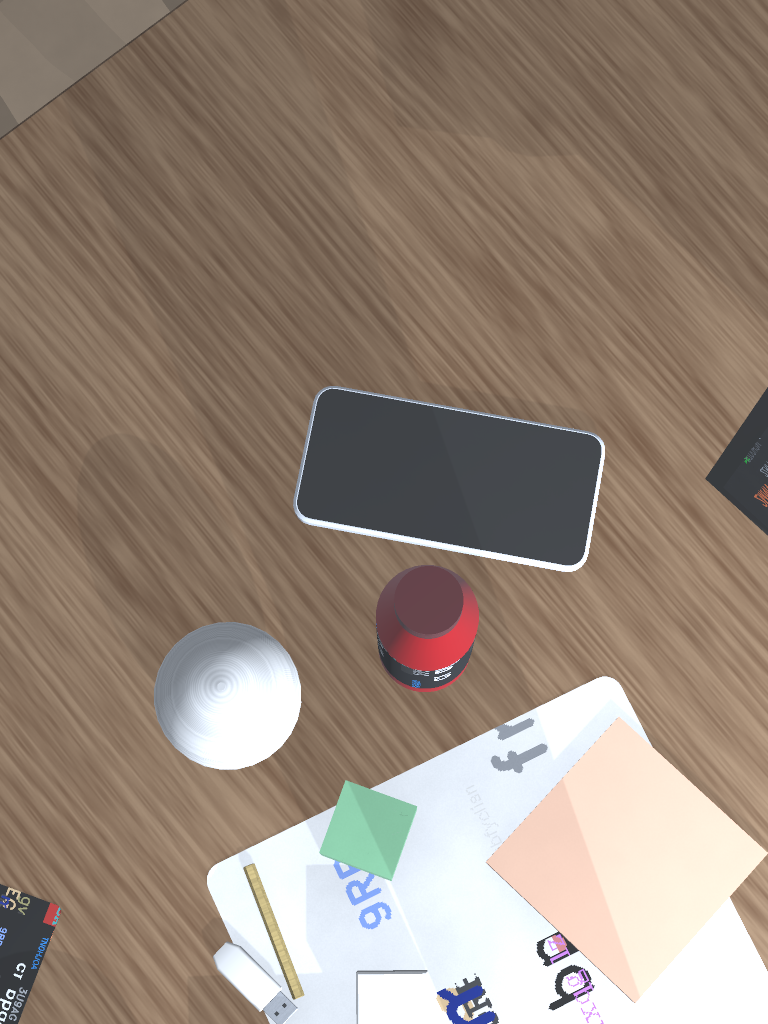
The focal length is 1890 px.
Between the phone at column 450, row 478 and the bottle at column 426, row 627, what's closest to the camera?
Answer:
bottle
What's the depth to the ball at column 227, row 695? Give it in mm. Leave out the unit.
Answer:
875
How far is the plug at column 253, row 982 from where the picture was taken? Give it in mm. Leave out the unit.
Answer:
906
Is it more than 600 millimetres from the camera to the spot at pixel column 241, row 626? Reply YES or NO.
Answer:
YES
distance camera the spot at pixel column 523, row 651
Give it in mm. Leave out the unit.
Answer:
949
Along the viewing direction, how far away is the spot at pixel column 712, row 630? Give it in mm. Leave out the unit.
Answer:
951
